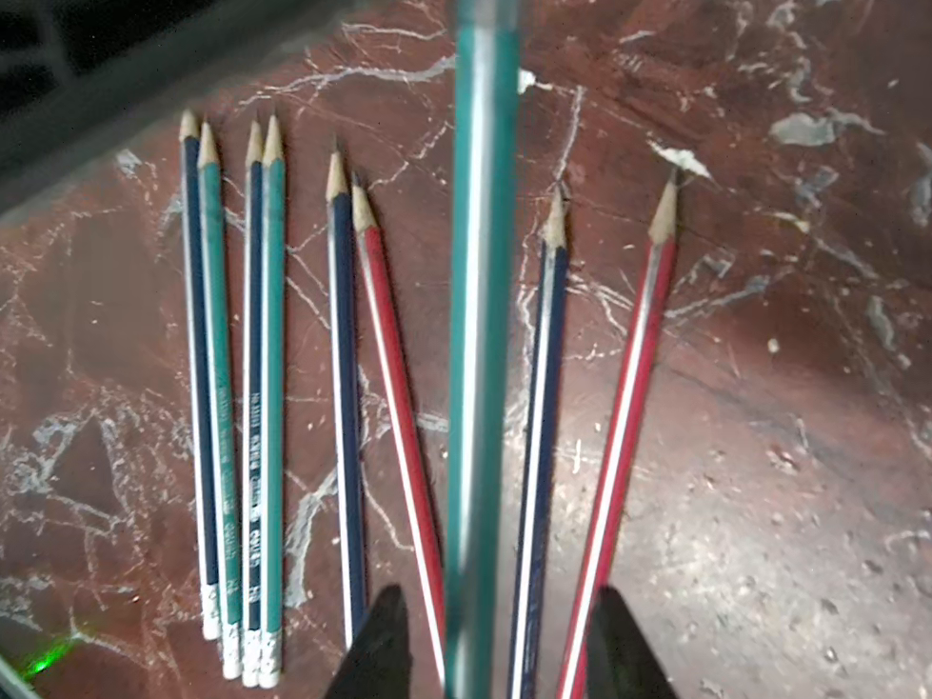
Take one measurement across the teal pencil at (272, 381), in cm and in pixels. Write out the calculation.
True size ≈ 18.3 cm
Edges: (270, 687), (274, 117)
Size in pixels = √((274 − 270)² + (687 − 117)²) = 570 px
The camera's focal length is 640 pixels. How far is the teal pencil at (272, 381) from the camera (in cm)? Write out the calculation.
Depth = focal length × true size / size in pixels = 640 × 18.3 / 570 = 20.5 cm
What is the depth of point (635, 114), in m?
0.164
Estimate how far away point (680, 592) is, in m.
0.167
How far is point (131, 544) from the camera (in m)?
0.259
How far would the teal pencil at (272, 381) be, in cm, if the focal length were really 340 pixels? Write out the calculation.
Depth = focal length × true size / size in pixels = 340 × 18.3 / 570 = 10.9 cm
